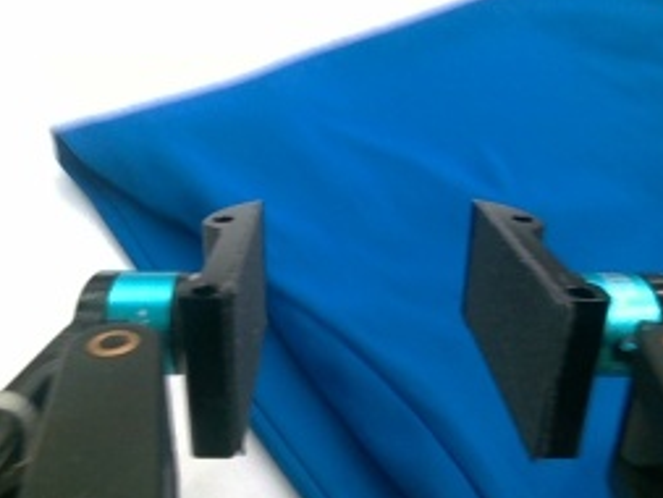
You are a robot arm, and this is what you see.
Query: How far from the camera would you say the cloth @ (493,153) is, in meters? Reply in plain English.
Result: In this image, the depth of the cloth @ (493,153) is roughly 0.233 m.
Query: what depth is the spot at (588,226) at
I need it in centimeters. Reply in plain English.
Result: From where the picture was taken, the spot at (588,226) is about 22.2 cm away.
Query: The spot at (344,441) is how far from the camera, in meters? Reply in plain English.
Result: The spot at (344,441) is at a depth of 0.155 m.
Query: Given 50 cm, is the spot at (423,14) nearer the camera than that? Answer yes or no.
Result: Yes.
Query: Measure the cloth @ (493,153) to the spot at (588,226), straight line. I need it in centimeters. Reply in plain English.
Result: The cloth @ (493,153) and the spot at (588,226) sit about 4.6 cm from each other.
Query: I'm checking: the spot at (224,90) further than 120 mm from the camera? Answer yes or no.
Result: Yes.
